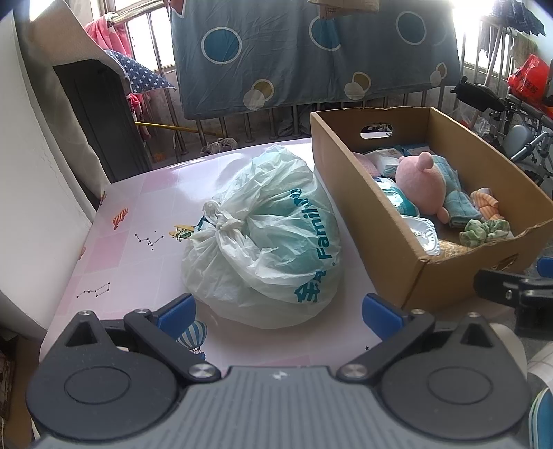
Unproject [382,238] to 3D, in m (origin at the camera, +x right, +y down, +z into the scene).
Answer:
(0.107, 0.004, 0.253)

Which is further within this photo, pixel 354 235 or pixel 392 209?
pixel 354 235

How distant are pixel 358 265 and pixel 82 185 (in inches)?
25.23

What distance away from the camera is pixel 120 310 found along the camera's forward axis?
32.7cm

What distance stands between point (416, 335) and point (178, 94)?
1.659 metres

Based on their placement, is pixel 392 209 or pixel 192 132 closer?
pixel 392 209

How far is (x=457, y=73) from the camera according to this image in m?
1.116

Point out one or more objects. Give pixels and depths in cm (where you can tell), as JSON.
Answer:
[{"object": "white wall", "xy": [35, 190]}, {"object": "pink table", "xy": [145, 214], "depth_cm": 48.3}, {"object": "cardboard box", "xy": [397, 249], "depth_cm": 22.1}, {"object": "tied white plastic bag", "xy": [266, 235], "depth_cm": 28.5}, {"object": "blue dotted sheet", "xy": [311, 52], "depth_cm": 112.4}, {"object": "dark cabinet", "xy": [100, 121], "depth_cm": 60.6}]

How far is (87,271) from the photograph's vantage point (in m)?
0.388

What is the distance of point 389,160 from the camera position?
440 millimetres

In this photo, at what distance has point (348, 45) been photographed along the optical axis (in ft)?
3.546

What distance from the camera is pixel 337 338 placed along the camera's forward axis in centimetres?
26.9

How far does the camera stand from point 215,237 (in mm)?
293

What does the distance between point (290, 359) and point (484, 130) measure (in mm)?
1806

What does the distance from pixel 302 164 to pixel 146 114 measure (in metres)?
1.533

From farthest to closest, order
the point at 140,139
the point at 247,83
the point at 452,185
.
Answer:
the point at 247,83 → the point at 140,139 → the point at 452,185

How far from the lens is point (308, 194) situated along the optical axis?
0.308 meters

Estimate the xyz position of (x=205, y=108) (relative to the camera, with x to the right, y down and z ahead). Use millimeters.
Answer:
(-421, -726, 1317)
